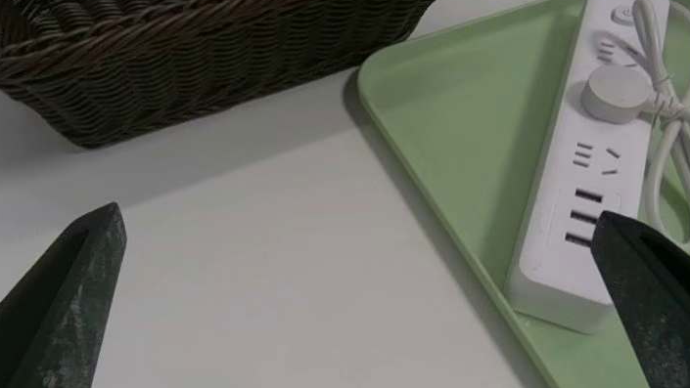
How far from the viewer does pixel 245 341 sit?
0.299m

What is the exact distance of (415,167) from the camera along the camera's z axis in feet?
1.148

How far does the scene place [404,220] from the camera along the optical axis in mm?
345

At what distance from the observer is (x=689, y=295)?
0.318ft

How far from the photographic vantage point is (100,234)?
10.8cm

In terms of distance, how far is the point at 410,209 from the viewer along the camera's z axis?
1.149 ft

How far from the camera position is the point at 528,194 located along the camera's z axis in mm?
353

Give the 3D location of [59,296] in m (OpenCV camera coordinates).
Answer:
(-0.043, 0.015, 0.090)

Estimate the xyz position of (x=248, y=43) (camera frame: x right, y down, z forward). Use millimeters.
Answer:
(-53, -81, 345)

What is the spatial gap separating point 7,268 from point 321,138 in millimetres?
190

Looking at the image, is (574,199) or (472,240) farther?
(472,240)

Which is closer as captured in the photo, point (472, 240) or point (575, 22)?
point (472, 240)

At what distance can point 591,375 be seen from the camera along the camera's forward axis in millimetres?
289

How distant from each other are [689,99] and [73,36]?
314 mm

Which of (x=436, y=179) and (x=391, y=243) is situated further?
(x=436, y=179)

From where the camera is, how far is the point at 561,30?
0.439 metres

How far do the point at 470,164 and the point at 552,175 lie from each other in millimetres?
56

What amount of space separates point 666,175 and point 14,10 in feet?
1.346

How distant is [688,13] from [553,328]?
23.7 centimetres

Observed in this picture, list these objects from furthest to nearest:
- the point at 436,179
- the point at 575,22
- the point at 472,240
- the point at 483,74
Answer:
the point at 575,22 > the point at 483,74 > the point at 436,179 > the point at 472,240

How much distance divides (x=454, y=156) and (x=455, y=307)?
0.096 m

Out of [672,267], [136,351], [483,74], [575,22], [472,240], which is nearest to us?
[672,267]

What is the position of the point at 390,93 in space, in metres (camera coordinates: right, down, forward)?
(0.027, -0.062, 0.400)
